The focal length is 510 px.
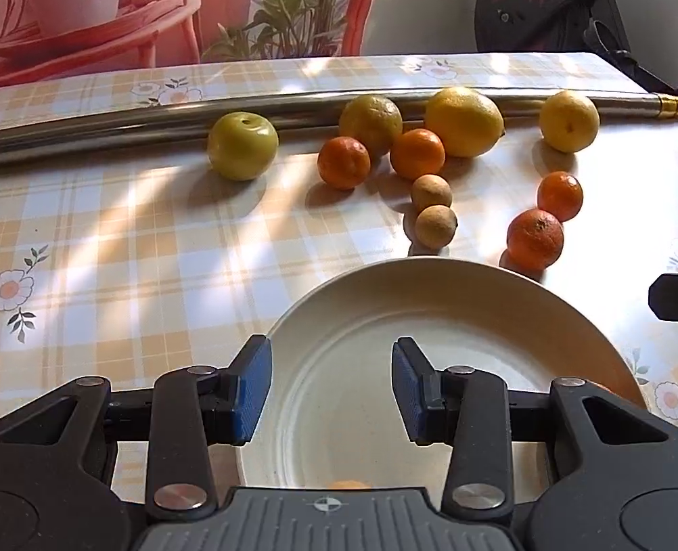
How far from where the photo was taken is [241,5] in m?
0.758

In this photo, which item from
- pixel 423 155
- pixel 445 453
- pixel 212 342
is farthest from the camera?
pixel 423 155

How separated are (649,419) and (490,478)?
35 millimetres

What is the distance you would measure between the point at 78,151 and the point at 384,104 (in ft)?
0.734

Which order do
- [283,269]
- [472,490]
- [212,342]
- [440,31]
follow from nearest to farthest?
[472,490]
[212,342]
[283,269]
[440,31]

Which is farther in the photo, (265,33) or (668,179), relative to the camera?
(265,33)

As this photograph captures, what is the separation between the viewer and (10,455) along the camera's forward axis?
0.063 metres

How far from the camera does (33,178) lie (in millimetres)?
310

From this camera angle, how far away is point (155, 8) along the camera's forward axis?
61.3 cm

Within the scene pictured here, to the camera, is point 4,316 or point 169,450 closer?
point 169,450

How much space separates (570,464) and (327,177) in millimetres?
275

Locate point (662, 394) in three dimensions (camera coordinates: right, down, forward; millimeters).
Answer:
(191, 75, 251)

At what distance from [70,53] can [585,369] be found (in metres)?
0.657

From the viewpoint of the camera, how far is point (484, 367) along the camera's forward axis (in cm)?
25.1

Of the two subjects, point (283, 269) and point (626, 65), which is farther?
point (626, 65)

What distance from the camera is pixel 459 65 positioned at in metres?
0.514

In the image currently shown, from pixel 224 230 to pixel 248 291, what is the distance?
4.9 cm

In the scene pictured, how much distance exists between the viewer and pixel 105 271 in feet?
0.876

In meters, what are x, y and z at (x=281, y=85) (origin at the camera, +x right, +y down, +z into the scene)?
(-0.052, -0.170, 0.432)

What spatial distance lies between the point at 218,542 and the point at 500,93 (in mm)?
439

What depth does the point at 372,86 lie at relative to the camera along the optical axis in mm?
450

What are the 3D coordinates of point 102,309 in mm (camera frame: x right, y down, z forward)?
(-126, 20, 250)

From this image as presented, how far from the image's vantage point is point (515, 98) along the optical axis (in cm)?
42.0
